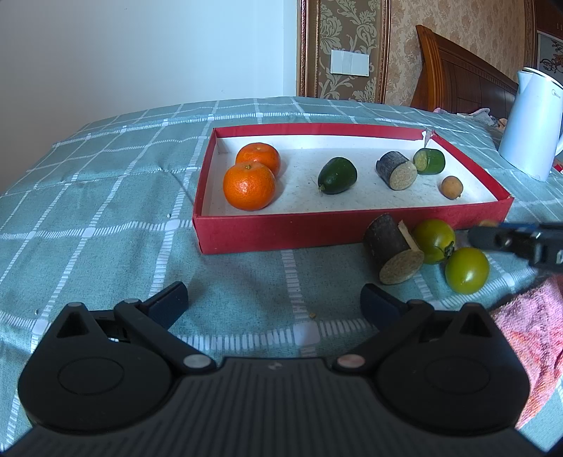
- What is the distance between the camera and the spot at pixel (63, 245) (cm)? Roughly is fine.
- 18 cm.
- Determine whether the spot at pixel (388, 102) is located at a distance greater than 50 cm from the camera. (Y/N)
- Y.
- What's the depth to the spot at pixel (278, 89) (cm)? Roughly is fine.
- 84 cm.
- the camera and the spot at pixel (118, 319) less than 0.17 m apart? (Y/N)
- Y.
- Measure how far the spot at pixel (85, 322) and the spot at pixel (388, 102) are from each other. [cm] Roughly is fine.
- 123 cm.
